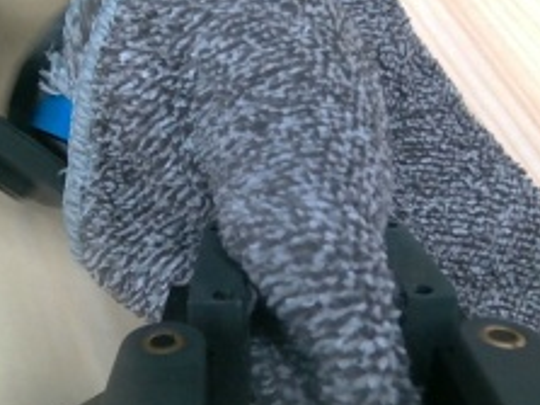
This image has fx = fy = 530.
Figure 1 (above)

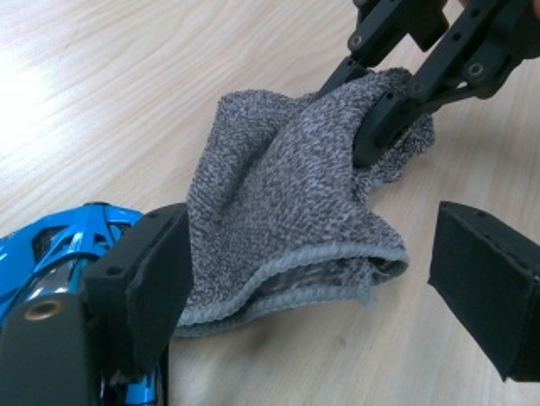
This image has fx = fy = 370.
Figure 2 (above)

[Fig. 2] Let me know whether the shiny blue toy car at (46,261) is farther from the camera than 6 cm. yes
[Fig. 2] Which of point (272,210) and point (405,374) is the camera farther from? point (405,374)
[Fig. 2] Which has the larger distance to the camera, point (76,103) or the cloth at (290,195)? point (76,103)
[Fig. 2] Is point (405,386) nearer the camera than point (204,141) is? yes
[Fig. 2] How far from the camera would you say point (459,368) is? ~15.7 cm
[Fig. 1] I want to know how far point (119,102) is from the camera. ~10.7 cm
